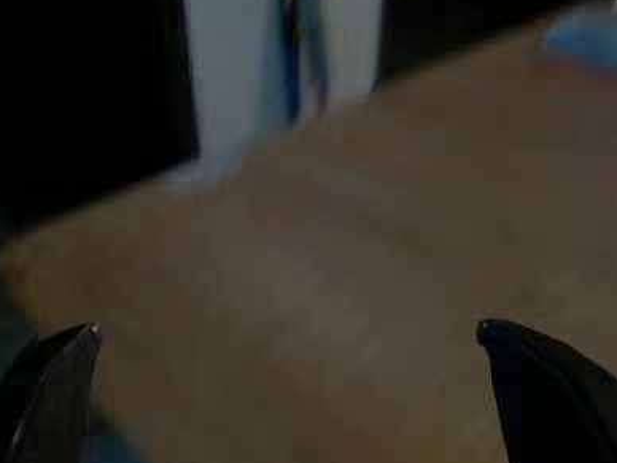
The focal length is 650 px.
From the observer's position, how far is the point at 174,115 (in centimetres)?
77.7

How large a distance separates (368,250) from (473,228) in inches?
2.41

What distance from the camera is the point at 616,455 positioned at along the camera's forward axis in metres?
0.074

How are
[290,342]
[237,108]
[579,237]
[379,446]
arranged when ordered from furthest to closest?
1. [237,108]
2. [579,237]
3. [290,342]
4. [379,446]

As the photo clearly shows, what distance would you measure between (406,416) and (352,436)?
0.077 feet

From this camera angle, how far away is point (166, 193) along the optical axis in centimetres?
39.3

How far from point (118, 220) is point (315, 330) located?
0.146m

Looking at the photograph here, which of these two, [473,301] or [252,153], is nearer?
[473,301]

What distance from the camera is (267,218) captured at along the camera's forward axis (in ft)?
1.211

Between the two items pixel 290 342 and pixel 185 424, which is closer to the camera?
pixel 185 424

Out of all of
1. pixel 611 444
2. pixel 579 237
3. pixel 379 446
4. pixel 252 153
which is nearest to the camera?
pixel 611 444

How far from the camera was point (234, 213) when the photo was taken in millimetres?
374

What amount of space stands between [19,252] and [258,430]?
0.183m

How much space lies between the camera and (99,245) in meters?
0.346

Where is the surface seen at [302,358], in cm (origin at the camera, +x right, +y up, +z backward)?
(-0.3, -5.5, -27.7)

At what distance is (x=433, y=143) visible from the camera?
446 millimetres

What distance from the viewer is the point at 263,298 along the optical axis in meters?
0.311

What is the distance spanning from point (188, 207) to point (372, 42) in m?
0.641

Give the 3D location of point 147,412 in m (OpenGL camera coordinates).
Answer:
(-0.065, -0.073, -0.250)

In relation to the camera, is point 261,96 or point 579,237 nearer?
point 579,237

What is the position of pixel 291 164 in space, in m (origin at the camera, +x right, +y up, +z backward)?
(-0.012, 0.043, -0.424)

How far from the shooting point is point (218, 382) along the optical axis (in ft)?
0.866
